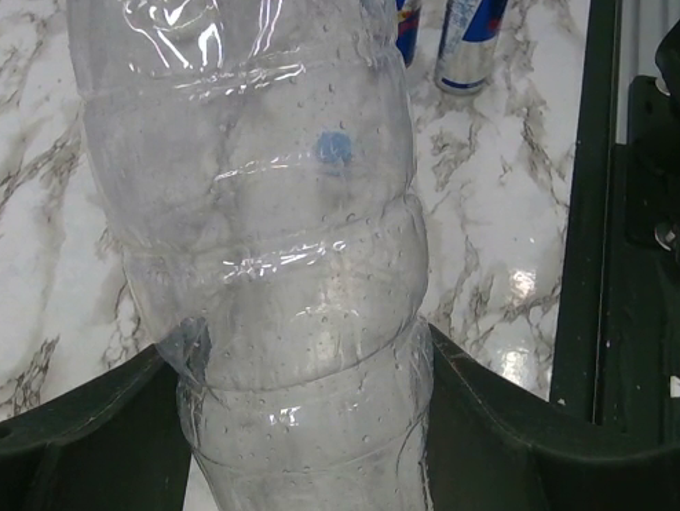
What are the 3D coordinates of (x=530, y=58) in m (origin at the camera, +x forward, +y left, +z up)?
(0.570, -0.200, 0.206)

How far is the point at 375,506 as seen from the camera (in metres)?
0.097

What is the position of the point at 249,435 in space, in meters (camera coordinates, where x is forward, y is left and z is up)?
(0.090, 0.015, -0.030)

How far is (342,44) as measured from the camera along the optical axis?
8.1cm

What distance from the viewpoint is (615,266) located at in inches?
17.75

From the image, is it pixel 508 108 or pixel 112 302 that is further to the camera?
pixel 508 108

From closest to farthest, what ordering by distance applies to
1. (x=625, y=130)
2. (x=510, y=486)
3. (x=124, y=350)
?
1. (x=510, y=486)
2. (x=124, y=350)
3. (x=625, y=130)

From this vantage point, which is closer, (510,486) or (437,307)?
(510,486)

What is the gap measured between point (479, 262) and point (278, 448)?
38.4 centimetres

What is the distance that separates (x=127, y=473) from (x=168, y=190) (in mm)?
50

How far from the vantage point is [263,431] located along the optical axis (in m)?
0.089

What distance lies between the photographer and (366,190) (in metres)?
0.085

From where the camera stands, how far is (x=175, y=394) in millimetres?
118

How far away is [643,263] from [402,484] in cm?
42.9

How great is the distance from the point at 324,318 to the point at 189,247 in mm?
24

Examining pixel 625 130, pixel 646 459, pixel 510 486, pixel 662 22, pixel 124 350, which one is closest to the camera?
pixel 646 459

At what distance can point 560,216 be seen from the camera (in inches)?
18.62

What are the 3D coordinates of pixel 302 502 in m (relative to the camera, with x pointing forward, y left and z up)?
(0.094, 0.007, -0.043)

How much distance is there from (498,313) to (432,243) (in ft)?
0.263

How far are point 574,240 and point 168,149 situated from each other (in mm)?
451

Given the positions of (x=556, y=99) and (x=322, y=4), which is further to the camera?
(x=556, y=99)

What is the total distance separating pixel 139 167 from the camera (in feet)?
0.273

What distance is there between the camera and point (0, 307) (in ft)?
1.422
